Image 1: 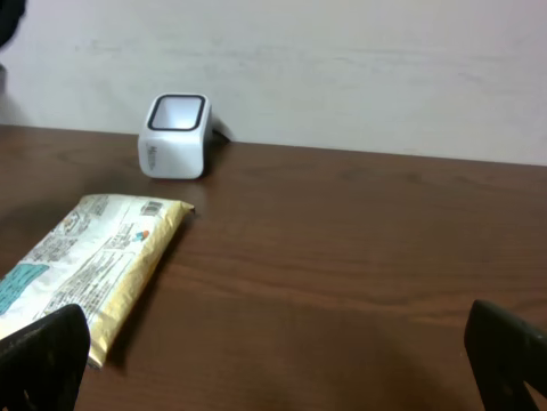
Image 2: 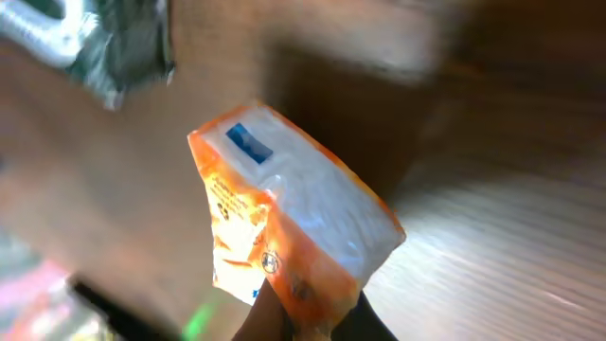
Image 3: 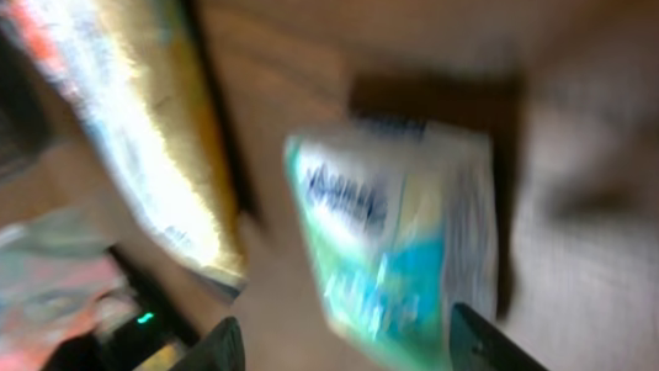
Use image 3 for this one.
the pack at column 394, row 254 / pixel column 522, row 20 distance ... 0.058 metres.
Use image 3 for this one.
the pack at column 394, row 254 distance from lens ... 0.098 metres.
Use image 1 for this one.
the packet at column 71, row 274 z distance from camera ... 0.297 metres.
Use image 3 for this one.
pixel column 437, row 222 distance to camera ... 0.093 metres.
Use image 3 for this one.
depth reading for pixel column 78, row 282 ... 1.049 metres.
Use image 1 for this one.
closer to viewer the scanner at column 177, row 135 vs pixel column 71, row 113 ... The scanner at column 177, row 135.
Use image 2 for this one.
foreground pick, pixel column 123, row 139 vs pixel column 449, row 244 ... Pixel column 449, row 244.
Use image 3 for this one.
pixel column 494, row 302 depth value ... 0.113 metres.
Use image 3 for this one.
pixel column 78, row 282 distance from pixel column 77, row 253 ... 0.085 metres.
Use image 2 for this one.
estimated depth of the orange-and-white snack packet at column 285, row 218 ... 0.066 metres.
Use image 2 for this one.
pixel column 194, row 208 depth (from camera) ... 0.162 metres.
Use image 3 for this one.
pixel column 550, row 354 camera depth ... 0.117 metres.
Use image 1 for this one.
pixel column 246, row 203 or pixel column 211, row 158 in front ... Pixel column 246, row 203.
